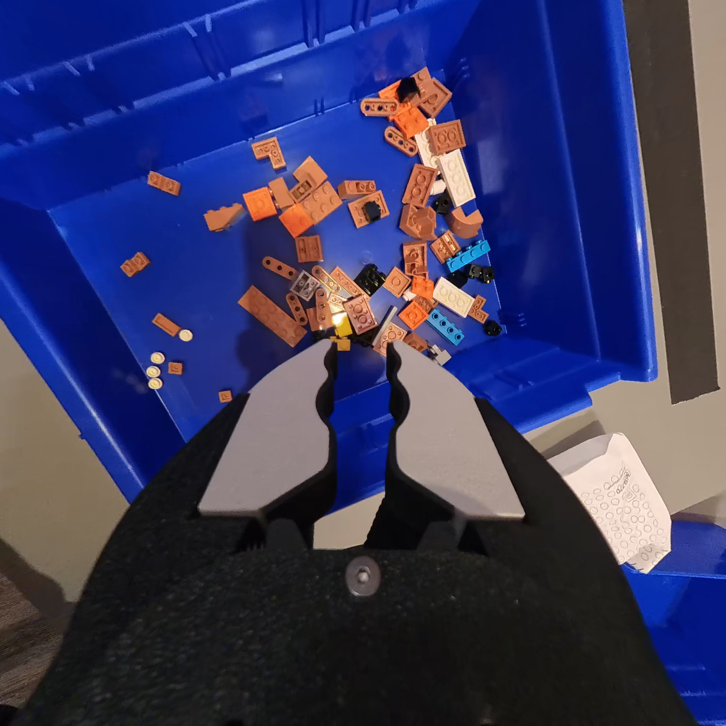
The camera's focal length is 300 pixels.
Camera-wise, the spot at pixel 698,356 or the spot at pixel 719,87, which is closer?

the spot at pixel 719,87

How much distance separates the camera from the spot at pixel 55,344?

16.0 centimetres

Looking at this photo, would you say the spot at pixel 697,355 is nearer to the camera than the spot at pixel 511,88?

no

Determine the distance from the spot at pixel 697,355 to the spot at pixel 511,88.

28.6 centimetres

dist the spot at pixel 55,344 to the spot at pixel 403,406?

18.7 centimetres

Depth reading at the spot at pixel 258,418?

8.5 centimetres

